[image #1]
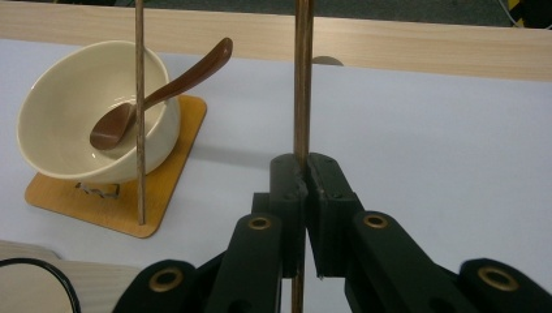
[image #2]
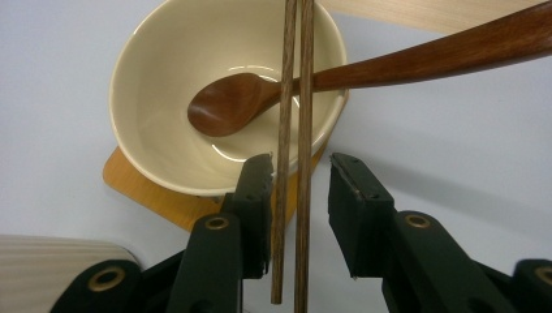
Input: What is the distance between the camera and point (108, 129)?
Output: 22.2cm
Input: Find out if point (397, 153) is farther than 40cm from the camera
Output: no
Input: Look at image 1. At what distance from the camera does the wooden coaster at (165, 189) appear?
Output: 24.8cm
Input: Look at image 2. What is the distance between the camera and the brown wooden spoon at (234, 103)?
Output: 17.3cm
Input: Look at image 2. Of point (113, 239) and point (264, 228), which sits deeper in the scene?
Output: point (113, 239)
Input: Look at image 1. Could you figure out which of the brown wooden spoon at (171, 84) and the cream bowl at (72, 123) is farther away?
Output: the cream bowl
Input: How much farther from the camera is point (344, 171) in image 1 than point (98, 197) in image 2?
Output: 3.5cm
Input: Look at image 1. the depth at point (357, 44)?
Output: 31.9cm
